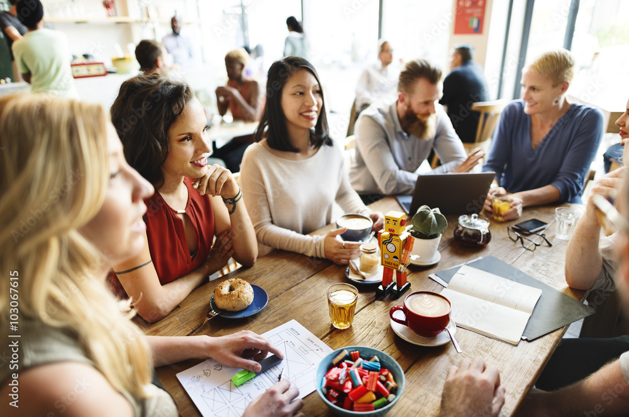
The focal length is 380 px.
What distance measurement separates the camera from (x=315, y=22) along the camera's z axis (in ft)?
23.2

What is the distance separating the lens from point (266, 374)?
0.89 meters

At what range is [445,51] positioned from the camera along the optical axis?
17.5 ft

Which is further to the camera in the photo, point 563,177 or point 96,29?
point 96,29

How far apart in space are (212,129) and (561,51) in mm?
2552

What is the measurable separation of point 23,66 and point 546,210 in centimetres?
425

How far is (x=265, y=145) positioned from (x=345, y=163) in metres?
0.46

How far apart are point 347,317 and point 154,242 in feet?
2.22

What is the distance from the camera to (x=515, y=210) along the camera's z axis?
169cm

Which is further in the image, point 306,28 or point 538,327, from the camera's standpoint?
point 306,28

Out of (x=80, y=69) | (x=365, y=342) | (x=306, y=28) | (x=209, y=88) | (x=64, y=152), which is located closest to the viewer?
(x=64, y=152)

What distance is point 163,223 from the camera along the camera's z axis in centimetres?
128

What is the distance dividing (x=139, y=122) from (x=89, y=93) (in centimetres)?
393

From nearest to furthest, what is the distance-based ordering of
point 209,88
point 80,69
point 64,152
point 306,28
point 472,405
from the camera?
point 64,152 → point 472,405 → point 80,69 → point 209,88 → point 306,28

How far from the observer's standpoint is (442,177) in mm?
1585

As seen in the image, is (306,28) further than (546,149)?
Yes

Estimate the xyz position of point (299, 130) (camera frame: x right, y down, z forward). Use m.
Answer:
(-0.07, -0.38, 1.84)

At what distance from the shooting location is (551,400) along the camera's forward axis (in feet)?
3.48

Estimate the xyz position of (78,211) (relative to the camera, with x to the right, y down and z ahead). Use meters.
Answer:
(-0.35, 0.01, 0.57)

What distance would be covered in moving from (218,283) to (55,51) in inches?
131

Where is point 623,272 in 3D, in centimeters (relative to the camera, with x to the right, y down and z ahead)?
(49, 10, 61)

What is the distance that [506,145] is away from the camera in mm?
2287

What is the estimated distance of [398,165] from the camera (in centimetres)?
237
